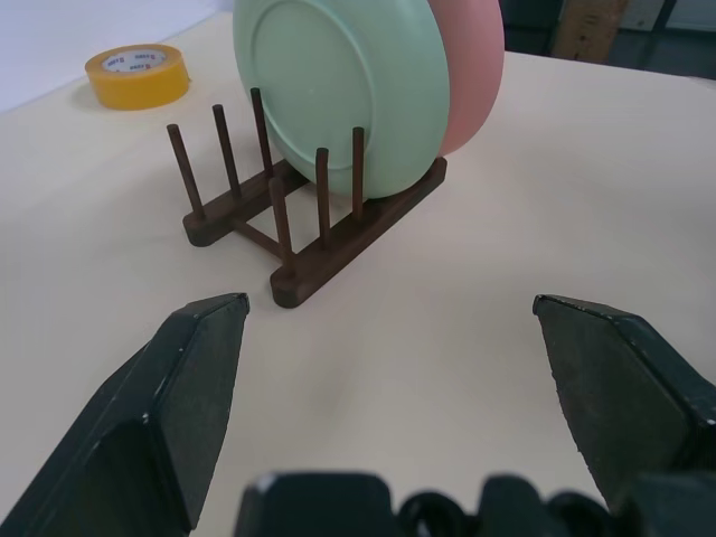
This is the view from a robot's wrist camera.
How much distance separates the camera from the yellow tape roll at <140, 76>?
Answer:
45.8 centimeters
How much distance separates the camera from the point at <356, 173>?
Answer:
28.8 centimeters
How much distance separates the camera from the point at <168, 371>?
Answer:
6.5 centimeters
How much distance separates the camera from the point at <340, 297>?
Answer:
29.2 centimeters
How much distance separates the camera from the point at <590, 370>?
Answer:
8.1 centimeters
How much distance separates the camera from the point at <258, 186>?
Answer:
34.6 centimeters
